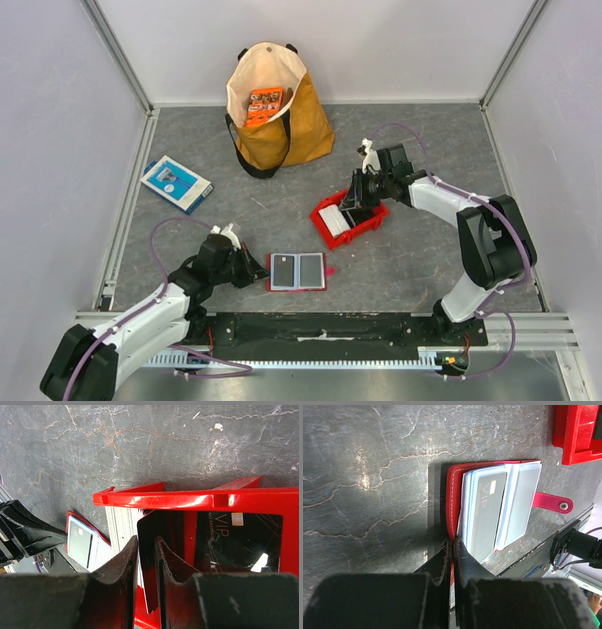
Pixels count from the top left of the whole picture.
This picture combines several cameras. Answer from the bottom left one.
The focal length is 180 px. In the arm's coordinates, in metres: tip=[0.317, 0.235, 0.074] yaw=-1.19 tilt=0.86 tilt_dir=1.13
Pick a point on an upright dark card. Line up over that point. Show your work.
Upright dark card: pixel (149, 524)
Spot straight below the gripper: (182, 520)
Error right in the image ≈ 0.005 m, ignoring height (the point only appears left of the landing spot because of the viewpoint)
Error up in the image ≈ 0.015 m, ignoring height (the point only appears below the landing spot because of the viewpoint)
Image right, in the arm's axes = (cos(yaw), sin(yaw)) = (cos(-1.19), sin(-1.19)) = (0.372, -0.928)
Image up, in the arm's axes = (-sin(yaw), cos(yaw)) = (0.928, 0.372)
Move = error right × image right + error up × image up = 0.005 × (0.372, -0.928) + 0.015 × (0.928, 0.372) = (0.016, 0.001) m
New position = tip + move = (0.317, 0.235) + (0.016, 0.001) = (0.333, 0.236) m
Distance to move = √(0.016² + 0.001²) = 0.016 m
Lined up already (within 0.02 m)? 0.016 < 0.02, so yes
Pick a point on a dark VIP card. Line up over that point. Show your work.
Dark VIP card: pixel (238, 540)
Spot straight below the gripper: (182, 520)
Error right in the image ≈ 0.060 m
Error up in the image ≈ -0.001 m
Image right, in the arm's axes = (cos(yaw), sin(yaw)) = (cos(-1.19), sin(-1.19)) = (0.372, -0.928)
Image up, in the arm's axes = (-sin(yaw), cos(yaw)) = (0.928, 0.372)
Move = error right × image right + error up × image up = 0.060 × (0.372, -0.928) + (-0.001) × (0.928, 0.372) = (0.021, -0.056) m
New position = tip + move = (0.317, 0.235) + (0.021, -0.056) = (0.338, 0.179) m
Distance to move = √(0.021² + (-0.056)²) = 0.060 m
Lined up already (within 0.02 m)? 0.060 ≥ 0.02, so no
